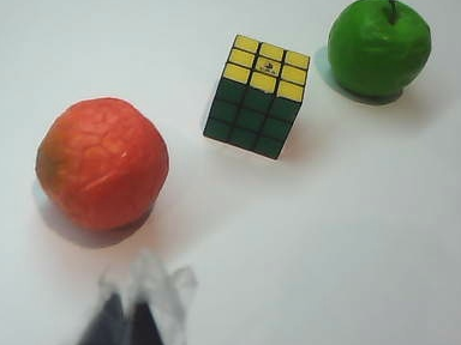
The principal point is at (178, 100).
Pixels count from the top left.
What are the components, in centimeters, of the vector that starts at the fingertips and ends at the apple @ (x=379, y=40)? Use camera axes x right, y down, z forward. [16.6, -8.5, 33.0]
